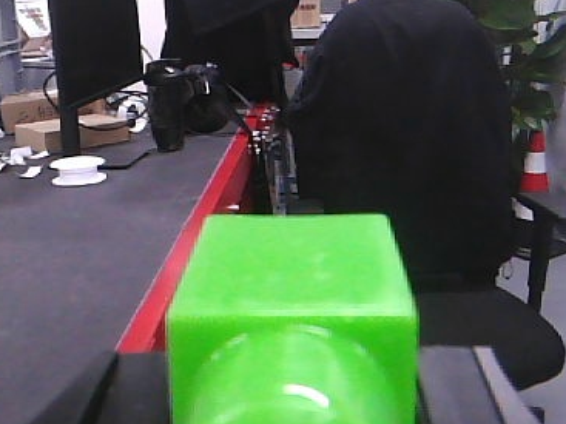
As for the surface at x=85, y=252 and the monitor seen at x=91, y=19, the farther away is the monitor seen at x=91, y=19.
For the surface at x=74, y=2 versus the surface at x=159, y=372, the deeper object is the surface at x=74, y=2.
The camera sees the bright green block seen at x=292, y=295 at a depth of 93mm.
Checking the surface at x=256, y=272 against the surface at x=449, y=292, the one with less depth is the surface at x=256, y=272.
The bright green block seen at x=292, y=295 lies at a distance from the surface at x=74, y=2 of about 1565mm.
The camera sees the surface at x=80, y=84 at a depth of 1578mm.
